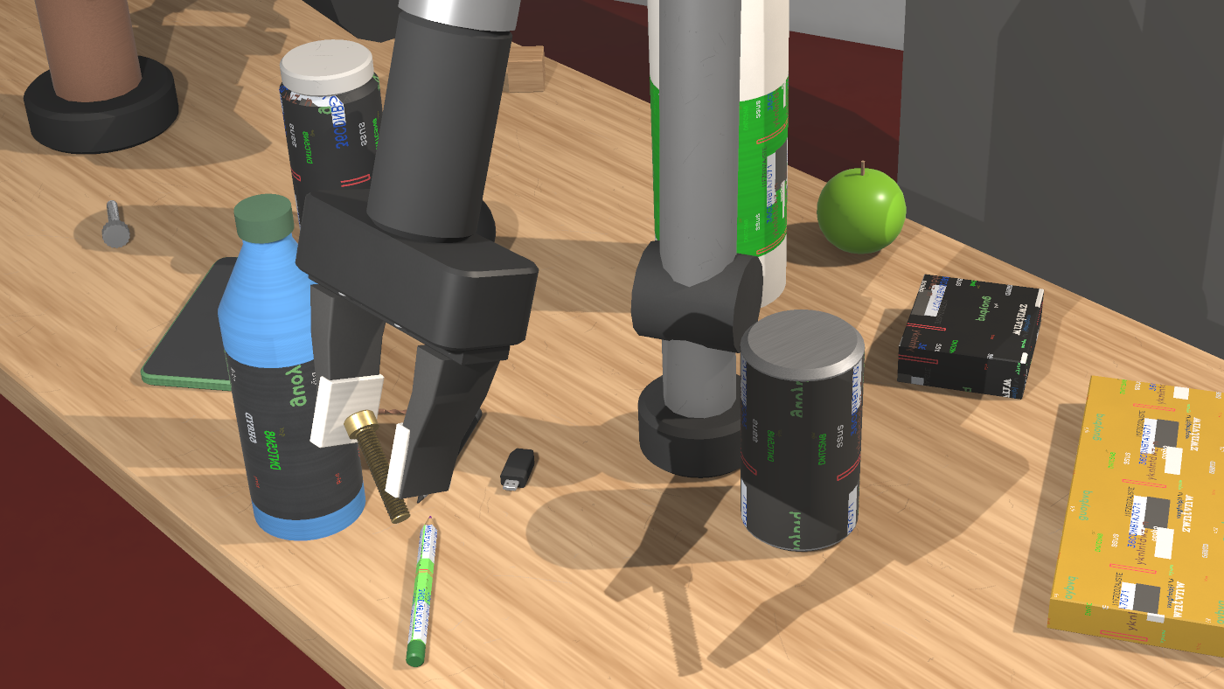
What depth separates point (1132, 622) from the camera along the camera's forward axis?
986 mm

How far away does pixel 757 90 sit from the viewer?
3.897ft

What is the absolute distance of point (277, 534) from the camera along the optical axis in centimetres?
109.3

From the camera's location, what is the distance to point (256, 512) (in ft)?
3.604

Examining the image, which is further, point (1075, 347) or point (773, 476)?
point (1075, 347)

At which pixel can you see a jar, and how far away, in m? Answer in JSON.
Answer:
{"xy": [330, 116], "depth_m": 1.285}

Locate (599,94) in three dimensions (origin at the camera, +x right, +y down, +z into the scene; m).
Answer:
(-0.010, -0.202, 1.555)

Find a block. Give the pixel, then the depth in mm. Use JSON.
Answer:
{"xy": [526, 69], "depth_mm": 1552}

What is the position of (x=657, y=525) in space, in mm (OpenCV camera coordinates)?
(26, 103, 1089)

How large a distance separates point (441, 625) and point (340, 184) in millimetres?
398

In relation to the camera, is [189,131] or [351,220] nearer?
[351,220]

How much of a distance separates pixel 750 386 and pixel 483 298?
1.201ft

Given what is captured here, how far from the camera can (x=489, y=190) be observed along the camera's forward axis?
4.686ft

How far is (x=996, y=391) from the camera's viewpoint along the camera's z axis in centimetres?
117.9

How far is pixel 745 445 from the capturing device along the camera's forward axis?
104.7 cm

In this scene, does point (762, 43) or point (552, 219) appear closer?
point (762, 43)

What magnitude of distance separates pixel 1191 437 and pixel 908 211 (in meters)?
1.827

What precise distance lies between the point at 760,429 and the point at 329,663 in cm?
26.3

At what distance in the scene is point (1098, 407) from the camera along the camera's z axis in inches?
44.55
